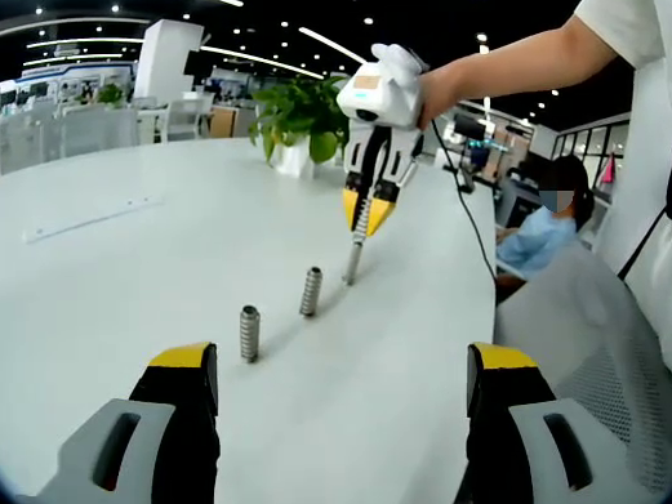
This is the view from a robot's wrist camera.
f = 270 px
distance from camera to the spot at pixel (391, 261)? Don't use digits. forty-three centimetres
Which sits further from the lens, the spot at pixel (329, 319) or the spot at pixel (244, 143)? the spot at pixel (244, 143)
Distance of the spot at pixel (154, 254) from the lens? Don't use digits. thirty centimetres
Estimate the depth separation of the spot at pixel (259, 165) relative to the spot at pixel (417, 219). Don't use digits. fifteen centimetres
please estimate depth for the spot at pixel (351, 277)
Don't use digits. thirty-five centimetres
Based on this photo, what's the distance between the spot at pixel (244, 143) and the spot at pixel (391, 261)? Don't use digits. ninety-seven centimetres
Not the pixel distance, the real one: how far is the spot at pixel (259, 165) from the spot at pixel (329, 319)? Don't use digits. sixty-five centimetres
